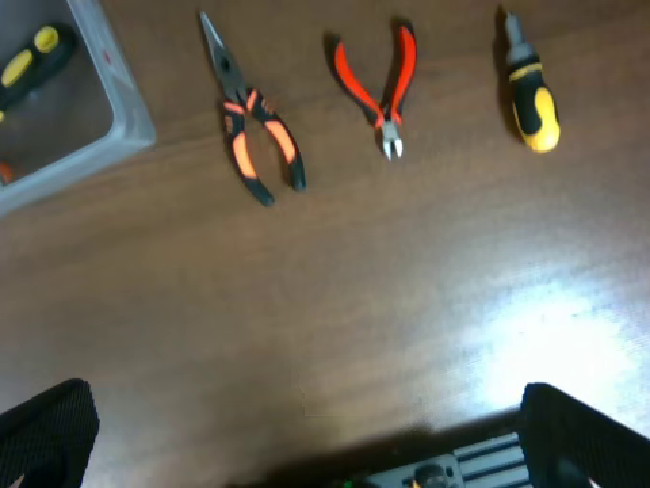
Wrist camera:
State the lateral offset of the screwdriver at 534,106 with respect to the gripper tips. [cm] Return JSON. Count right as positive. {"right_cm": 18.2}
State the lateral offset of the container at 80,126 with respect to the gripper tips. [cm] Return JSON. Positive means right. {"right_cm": -20.1}
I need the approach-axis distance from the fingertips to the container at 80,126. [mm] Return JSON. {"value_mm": 319}
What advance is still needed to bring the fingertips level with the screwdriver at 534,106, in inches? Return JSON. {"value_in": 11.6}
